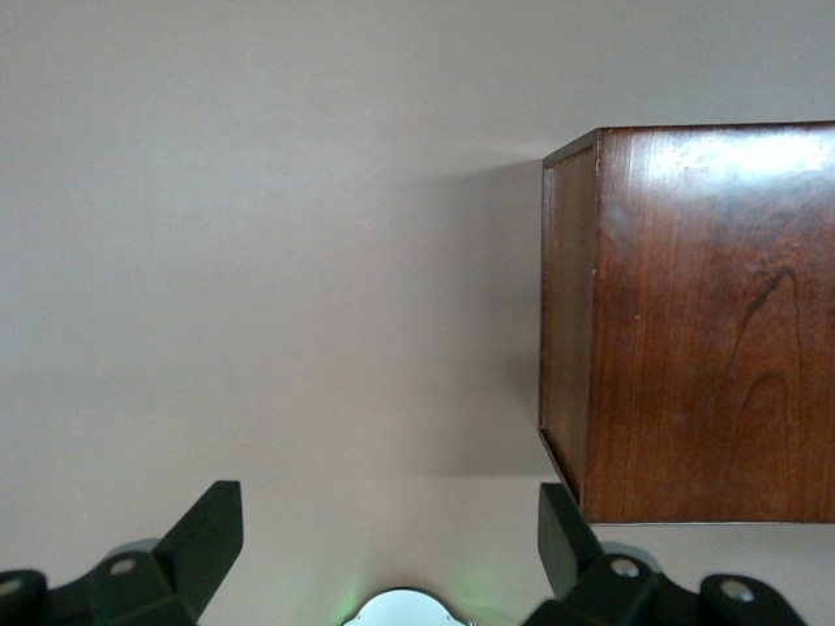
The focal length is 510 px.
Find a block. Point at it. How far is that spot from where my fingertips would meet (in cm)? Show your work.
Where the fingertips would meet: pixel (389, 509), depth ≈ 16.4 cm
Block: pixel (688, 344), depth ≈ 42.1 cm
Ahead = object depth - fingertip depth = 42.1 - 16.4 = 25.7 cm
Right of the fingertips ≈ 23.3 cm
Down from the fingertips ≈ -4.0 cm
Straight-line distance = √(ahead² + right² + down²) = √(25.7² + 23.3² + (-4.0)²) = 34.9 cm
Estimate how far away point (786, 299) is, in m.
0.412
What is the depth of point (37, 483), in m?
0.699
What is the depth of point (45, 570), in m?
0.723
